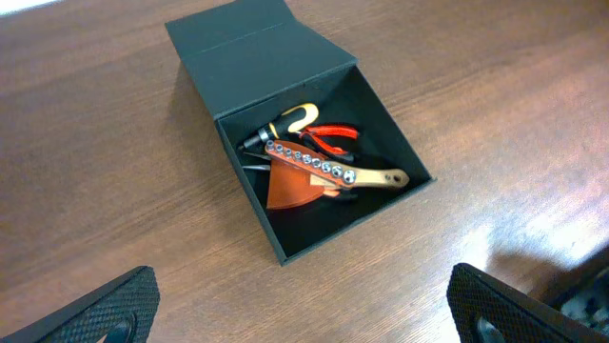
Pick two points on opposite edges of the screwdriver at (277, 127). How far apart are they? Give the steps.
Actual size ≈ 11.9 cm
Endpoints: (239, 147), (317, 108)
Size in the image = √((317 - 239)² + (147 - 108)²) = 87 px
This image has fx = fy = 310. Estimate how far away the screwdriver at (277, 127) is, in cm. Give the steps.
Distance from the camera = focal length × actual size / size in the image = 310 × 11.9 / 87 = 42.4 cm
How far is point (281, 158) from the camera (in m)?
0.389
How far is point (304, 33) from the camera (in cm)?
47.6
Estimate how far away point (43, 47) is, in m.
0.459
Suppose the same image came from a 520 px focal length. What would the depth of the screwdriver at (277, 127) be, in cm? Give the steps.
Distance from the camera = focal length × actual size / size in the image = 520 × 11.9 / 87 = 71.1 cm
